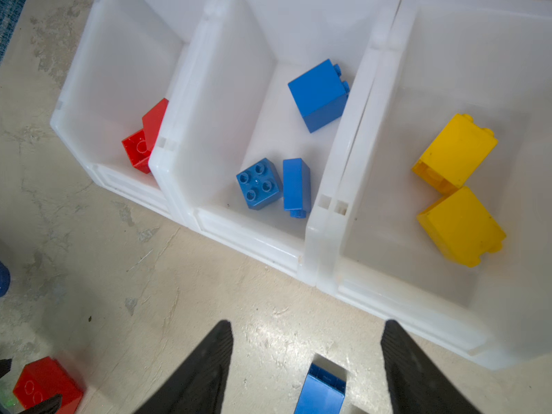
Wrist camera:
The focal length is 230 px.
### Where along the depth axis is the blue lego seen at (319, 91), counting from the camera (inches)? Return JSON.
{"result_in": 7}

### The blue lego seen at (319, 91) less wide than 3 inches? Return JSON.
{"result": true}

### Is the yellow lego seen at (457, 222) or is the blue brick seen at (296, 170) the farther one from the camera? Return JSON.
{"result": "blue brick"}

